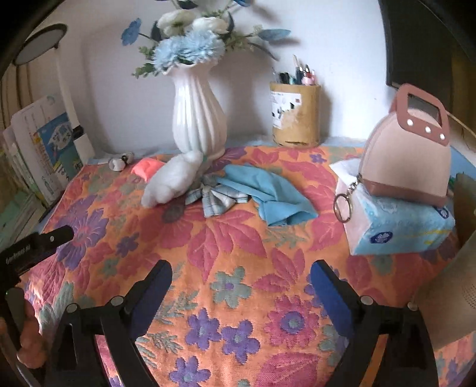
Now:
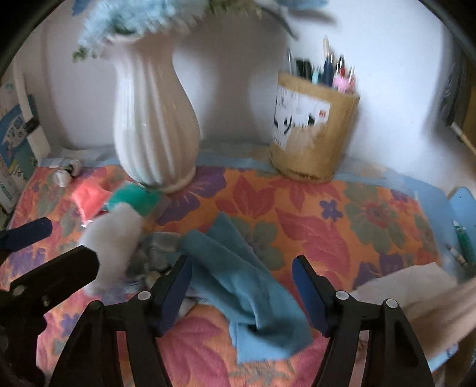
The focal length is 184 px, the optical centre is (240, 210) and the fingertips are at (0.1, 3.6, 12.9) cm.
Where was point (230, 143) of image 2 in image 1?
[246, 135]
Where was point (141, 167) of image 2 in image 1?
[194, 142]
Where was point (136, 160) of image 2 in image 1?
[191, 137]
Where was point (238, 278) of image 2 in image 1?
[260, 175]
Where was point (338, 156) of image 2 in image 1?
[317, 127]
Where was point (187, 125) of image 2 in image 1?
[221, 119]
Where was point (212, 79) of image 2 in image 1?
[228, 95]
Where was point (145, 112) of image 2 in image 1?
[197, 109]
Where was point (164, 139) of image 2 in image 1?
[209, 125]
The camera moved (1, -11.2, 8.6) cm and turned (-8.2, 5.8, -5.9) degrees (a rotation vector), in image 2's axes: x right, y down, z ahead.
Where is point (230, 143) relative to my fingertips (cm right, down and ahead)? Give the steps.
Same point in image 1: (246, 135)
Lens distortion: too large to triangulate
Depth ≈ 26.3 cm
Right of the camera ≈ -1.5 cm
Down from the camera ≈ -10.1 cm
From the fingertips = (right, down, depth) − fingertips = (-1.5, -10.1, 26.3) − (0.1, 3.6, 12.9) = (-1.6, -13.7, 13.4) cm
Between the fingers? no
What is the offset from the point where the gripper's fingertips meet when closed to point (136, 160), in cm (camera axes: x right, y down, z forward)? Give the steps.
Same point in image 1: (191, 137)
Lens distortion: too large to triangulate
Depth ≈ 14.5 cm
Right of the camera ≈ -9.5 cm
Down from the camera ≈ -4.6 cm
From the fingertips = (right, down, depth) − fingertips = (-9.5, -4.6, 14.5) − (0.1, 3.6, 12.9) = (-9.6, -8.2, 1.6) cm
Between the fingers? no
